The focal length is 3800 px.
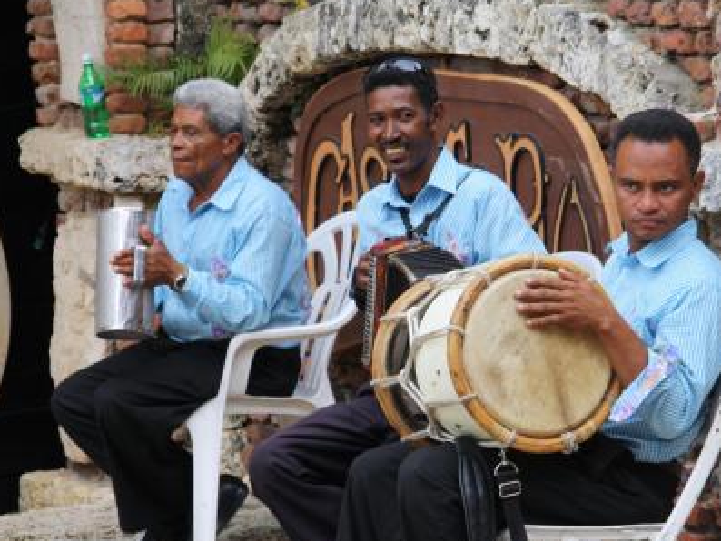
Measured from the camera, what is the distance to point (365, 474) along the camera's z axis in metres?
7.80

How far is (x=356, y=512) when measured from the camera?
25.7 ft

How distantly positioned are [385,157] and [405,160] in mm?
117

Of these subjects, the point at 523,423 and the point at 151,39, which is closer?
the point at 523,423

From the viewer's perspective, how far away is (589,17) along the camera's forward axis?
930 centimetres

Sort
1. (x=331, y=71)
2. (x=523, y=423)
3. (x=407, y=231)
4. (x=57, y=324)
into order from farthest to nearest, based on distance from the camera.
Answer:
1. (x=57, y=324)
2. (x=331, y=71)
3. (x=407, y=231)
4. (x=523, y=423)

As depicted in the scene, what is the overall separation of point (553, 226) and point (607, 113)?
0.44 m

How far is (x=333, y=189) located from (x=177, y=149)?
134 cm

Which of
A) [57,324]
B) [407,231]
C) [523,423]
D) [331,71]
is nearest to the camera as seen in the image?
[523,423]

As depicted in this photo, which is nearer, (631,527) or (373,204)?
(631,527)

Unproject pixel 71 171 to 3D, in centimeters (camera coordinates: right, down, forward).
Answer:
(-100, -34, 1314)

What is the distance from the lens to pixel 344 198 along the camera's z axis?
1152cm

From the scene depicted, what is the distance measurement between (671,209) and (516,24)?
86.0 inches

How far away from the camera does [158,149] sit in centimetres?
1273

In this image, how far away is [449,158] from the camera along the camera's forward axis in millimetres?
9030

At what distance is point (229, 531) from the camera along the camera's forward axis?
37.1 feet

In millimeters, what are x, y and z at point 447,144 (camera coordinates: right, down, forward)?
(240, -348, 10486)

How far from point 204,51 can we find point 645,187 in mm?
5259

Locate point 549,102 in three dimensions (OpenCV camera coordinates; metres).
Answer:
(0.48, -0.42, 9.57)

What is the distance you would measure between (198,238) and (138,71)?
2365mm

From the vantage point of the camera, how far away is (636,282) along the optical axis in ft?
25.5

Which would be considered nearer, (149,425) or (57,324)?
(149,425)

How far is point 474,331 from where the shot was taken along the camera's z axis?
729 centimetres
